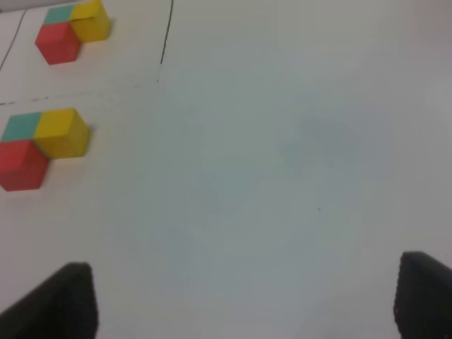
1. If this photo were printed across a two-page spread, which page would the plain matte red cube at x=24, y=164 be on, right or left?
Left
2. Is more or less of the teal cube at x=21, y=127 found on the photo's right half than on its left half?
Less
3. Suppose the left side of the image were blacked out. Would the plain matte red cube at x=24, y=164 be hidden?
Yes
